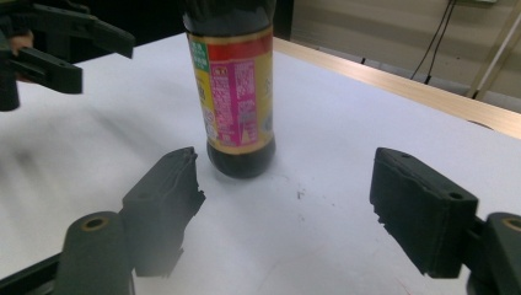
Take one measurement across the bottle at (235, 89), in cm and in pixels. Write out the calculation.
Real span ≈ 5.6 cm
Endpoints: (198, 89), (272, 89)
Apparent span = 272 - 198 = 74 px
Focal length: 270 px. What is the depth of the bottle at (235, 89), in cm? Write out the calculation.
Distance = focal length * real span / apparent span = 270 * 5.6 / 74 = 20.4 cm
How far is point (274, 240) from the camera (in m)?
0.204
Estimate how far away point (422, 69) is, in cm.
135.4
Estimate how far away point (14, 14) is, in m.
0.216
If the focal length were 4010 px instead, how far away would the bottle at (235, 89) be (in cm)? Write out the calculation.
Distance = focal length * real span / apparent span = 4010 * 5.6 / 74 = 303.5 cm
